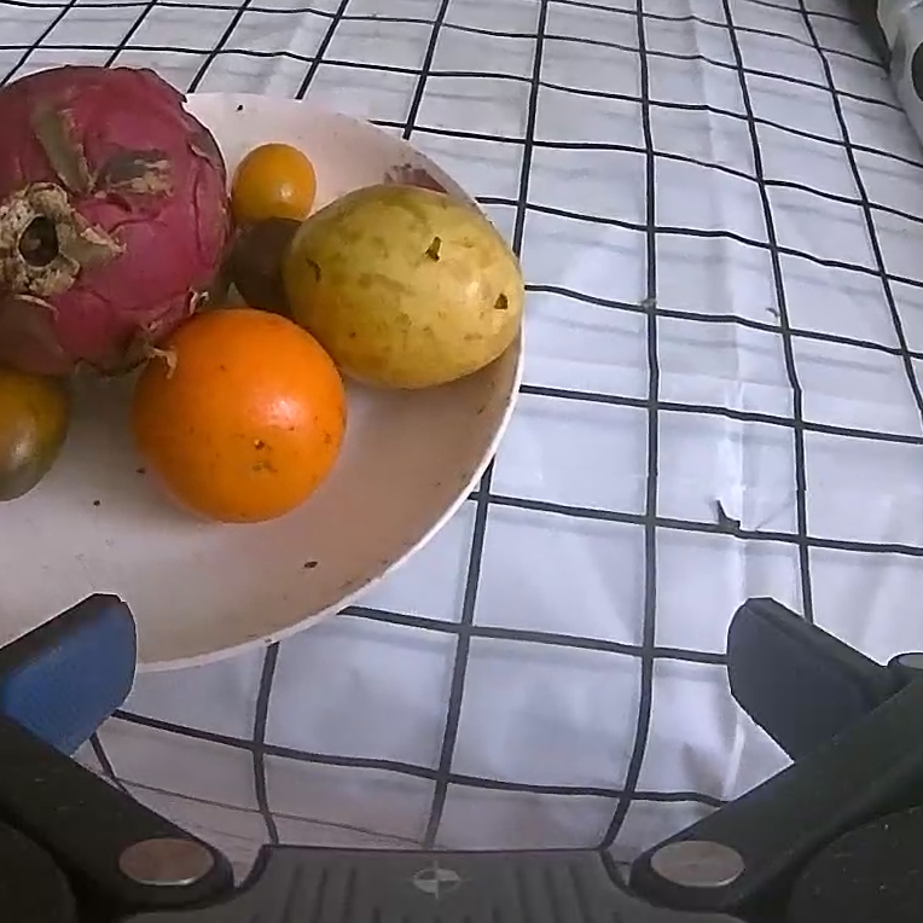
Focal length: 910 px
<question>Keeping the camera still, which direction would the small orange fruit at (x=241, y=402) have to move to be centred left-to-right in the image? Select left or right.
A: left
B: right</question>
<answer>B</answer>
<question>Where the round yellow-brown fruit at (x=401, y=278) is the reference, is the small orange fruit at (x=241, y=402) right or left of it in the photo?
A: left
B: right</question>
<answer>A</answer>
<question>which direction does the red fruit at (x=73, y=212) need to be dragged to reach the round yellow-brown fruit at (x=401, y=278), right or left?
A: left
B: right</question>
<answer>B</answer>
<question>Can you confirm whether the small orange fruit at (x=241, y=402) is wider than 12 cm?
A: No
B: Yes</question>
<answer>A</answer>
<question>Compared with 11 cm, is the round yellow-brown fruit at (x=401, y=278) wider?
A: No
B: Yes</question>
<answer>A</answer>
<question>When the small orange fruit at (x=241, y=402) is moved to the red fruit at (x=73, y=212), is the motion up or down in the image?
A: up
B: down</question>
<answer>A</answer>
